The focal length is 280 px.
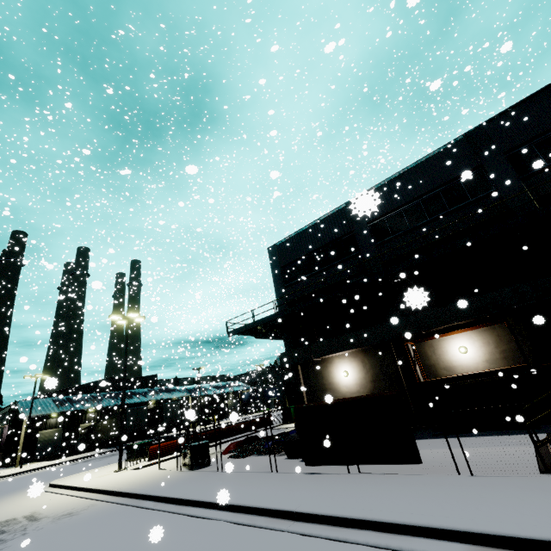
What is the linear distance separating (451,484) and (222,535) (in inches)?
223

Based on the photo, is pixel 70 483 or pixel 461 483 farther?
pixel 70 483

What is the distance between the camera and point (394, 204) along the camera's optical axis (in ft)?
60.8

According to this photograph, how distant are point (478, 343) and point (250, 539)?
13718mm

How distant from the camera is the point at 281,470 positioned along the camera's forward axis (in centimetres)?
1113

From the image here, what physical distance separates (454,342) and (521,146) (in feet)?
36.2

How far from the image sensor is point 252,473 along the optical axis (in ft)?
35.3

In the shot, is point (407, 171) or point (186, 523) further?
point (407, 171)

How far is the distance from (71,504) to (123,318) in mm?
11689

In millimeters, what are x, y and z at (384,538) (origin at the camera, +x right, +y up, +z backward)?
(2055, -4964, -5199)

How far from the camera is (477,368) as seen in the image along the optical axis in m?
14.0

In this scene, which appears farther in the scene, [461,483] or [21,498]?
[21,498]

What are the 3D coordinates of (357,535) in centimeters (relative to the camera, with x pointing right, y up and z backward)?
(163, -515, -545)

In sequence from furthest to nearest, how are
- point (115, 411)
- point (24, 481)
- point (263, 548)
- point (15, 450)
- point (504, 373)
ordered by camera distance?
1. point (115, 411)
2. point (15, 450)
3. point (24, 481)
4. point (504, 373)
5. point (263, 548)

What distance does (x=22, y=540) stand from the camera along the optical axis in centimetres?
888

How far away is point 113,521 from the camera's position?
912 cm

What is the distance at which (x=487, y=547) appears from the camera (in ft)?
14.6

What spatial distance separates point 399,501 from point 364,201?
7624mm

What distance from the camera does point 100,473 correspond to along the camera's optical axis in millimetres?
17656

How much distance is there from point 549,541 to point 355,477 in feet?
16.3

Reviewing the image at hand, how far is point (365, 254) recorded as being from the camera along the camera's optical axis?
62.0 feet

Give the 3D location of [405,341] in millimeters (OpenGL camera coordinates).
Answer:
(6894, -3481, -14562)

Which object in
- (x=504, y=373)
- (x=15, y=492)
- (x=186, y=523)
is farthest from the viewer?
(x=15, y=492)
